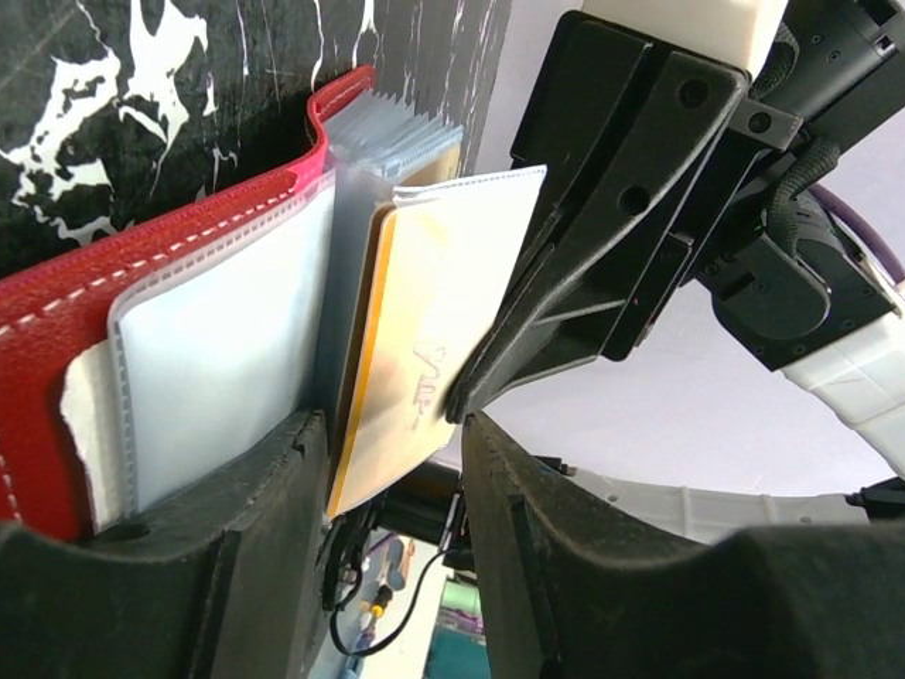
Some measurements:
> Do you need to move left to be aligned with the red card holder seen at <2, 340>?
Yes.
